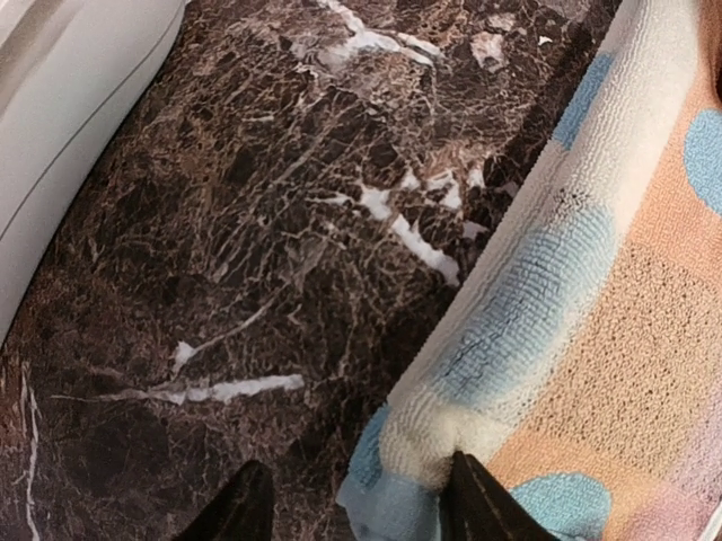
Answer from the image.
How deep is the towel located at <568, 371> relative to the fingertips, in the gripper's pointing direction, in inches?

About 0.4 in.

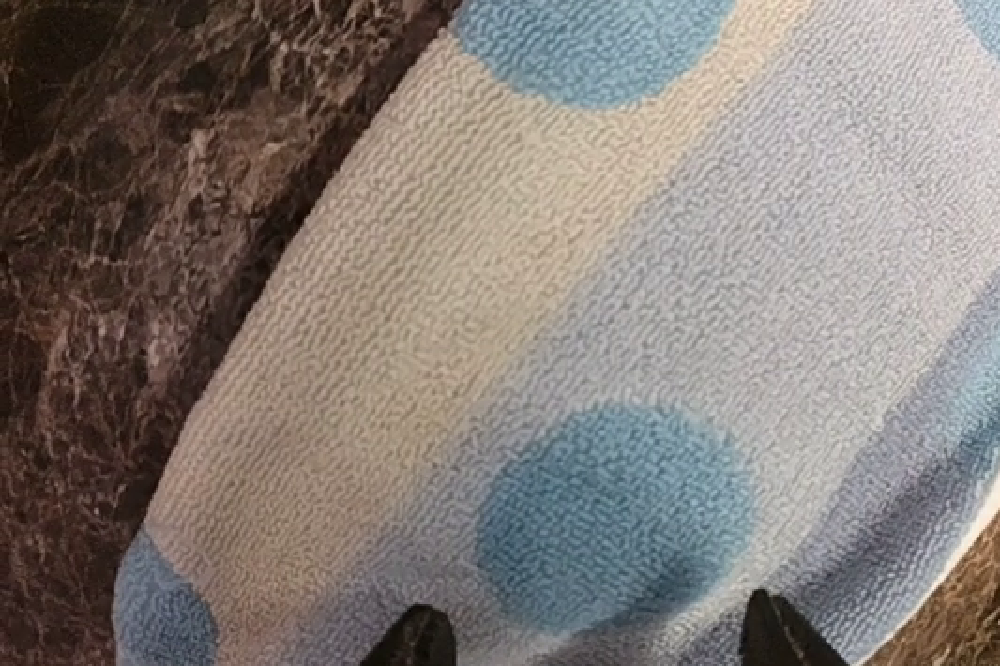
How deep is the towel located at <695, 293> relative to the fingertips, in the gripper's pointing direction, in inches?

About 1.0 in.

